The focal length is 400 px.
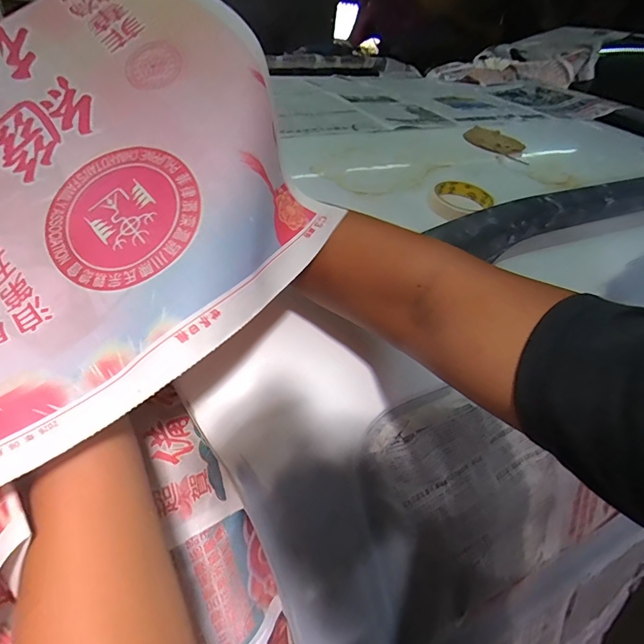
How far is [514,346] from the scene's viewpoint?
23.3 centimetres

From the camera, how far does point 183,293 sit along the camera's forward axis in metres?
0.222

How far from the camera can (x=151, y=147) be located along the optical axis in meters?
0.252

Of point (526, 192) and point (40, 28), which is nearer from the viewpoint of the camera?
point (40, 28)

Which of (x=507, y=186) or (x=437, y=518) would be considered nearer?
(x=437, y=518)

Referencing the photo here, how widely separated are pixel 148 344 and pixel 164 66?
7.72 inches

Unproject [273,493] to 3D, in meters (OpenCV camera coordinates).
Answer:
(-0.043, 0.152, 0.352)

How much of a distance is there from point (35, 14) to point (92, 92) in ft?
0.283

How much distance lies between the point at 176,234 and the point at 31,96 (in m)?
0.156

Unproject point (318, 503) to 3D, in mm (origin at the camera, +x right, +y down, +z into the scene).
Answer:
(-3, 173, 378)

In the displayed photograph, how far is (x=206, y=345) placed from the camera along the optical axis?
0.732 feet

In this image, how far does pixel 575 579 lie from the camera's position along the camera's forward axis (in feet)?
2.350

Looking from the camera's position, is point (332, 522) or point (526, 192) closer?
point (332, 522)

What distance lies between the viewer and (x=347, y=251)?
298 mm

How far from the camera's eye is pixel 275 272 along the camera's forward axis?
270 mm

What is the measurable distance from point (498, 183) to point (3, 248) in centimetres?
75.1

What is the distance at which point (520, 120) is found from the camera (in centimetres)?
97.7

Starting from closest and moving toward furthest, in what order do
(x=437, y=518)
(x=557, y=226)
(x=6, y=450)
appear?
(x=6, y=450), (x=437, y=518), (x=557, y=226)

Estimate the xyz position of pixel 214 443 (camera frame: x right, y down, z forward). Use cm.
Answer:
(-9.0, 10.2, 33.3)

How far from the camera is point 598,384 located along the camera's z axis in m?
0.202

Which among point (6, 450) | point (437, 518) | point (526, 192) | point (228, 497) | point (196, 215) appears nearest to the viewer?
point (6, 450)

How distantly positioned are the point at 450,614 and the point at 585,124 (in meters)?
1.184

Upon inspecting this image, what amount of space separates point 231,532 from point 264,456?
9.4 centimetres
